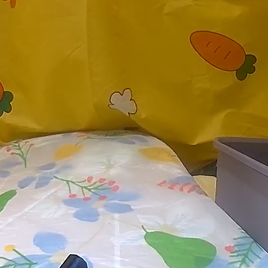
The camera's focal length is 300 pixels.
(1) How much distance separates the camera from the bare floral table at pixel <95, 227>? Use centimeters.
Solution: 34.6 centimeters.
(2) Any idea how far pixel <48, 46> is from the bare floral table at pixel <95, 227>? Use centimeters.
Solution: 39.4 centimeters.
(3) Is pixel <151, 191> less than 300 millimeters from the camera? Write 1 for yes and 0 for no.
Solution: 0
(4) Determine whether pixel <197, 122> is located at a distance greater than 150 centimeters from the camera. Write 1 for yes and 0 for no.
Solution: 0
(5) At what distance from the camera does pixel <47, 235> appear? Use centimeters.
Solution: 33.4 centimeters.
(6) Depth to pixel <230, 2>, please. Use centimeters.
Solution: 62.7 centimeters.
